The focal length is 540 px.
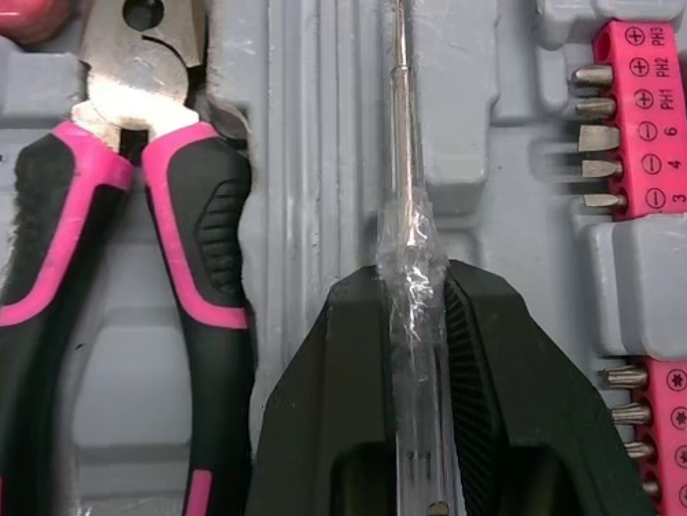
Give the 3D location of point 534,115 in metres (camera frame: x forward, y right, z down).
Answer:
(0.122, 0.045, -0.033)

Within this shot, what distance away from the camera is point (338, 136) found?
0.374 feet

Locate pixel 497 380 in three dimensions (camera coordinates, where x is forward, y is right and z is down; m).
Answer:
(0.065, 0.019, 0.015)

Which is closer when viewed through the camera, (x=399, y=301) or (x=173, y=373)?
(x=399, y=301)

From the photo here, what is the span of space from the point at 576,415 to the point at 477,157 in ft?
0.22

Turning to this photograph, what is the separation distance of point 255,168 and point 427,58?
0.05m

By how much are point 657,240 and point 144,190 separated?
112mm

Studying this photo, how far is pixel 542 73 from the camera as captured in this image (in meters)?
0.12

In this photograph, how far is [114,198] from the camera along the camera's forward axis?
113 mm

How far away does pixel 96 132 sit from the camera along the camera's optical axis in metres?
0.11

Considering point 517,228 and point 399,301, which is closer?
point 399,301

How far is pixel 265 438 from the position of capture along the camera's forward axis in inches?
2.53

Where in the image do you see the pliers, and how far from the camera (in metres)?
[183, 192], 0.110 metres

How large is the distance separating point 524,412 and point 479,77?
0.265 feet

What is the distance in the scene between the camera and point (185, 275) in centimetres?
10.9

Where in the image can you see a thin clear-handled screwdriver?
(401,109)

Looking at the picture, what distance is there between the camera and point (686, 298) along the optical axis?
108 mm

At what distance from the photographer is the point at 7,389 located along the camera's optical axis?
0.353 ft

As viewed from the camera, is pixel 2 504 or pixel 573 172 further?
pixel 573 172
